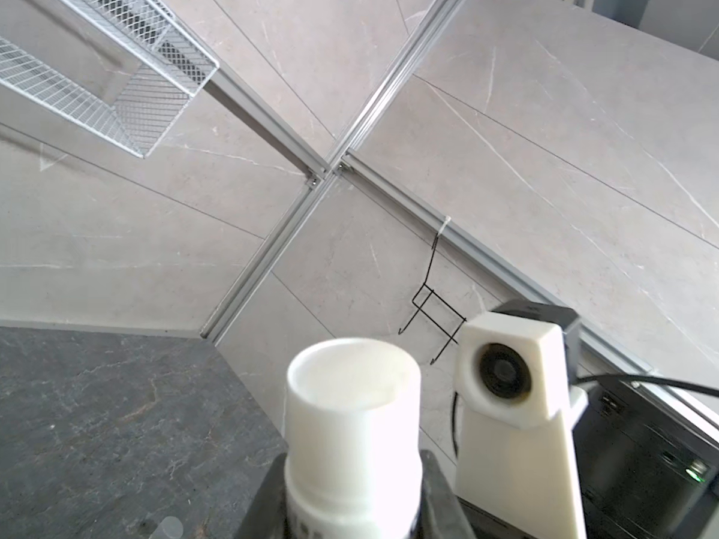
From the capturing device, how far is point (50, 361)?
1.716ft

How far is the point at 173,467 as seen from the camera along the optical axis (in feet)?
1.726

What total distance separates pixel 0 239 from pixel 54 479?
0.910ft

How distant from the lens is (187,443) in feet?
1.887

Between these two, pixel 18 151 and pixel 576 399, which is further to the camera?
pixel 18 151

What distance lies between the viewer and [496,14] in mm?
803

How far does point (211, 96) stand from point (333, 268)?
38.7cm

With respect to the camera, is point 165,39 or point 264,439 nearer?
point 165,39

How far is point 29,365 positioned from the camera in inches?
19.51

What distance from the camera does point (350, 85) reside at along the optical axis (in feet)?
2.578

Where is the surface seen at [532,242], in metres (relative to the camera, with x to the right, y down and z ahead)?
(0.303, -0.046, 0.706)

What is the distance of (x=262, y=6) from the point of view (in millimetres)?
557

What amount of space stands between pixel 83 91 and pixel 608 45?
0.825 metres

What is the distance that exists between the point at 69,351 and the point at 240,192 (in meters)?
0.351

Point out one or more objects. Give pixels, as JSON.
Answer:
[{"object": "small clear cylinder", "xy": [165, 535]}]

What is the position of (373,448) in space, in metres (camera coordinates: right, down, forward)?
(0.002, 0.026, 0.064)

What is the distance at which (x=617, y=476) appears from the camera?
0.191 m

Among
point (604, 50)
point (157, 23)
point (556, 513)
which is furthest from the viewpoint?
point (604, 50)
